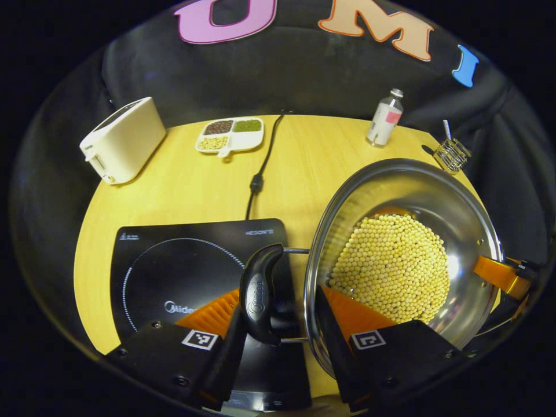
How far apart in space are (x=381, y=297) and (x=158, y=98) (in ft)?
2.301

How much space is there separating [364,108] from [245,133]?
351mm

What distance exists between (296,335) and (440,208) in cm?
24.0

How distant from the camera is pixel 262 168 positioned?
0.341 m

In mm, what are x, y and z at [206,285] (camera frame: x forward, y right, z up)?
(182, -82, -98)

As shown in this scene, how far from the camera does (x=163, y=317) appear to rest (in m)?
0.152

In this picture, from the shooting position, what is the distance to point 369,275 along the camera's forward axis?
16.1cm

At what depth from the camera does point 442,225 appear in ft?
0.557

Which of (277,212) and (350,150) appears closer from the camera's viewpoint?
(277,212)

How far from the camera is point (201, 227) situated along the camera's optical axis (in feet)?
0.729

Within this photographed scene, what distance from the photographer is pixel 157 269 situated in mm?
187

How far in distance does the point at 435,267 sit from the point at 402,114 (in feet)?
1.756

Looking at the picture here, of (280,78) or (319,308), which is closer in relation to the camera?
(319,308)

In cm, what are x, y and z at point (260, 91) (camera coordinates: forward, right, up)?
(39.9, -4.9, 35.0)

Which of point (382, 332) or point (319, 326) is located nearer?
point (382, 332)

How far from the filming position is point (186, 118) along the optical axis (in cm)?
45.6

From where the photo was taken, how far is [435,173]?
0.146 metres
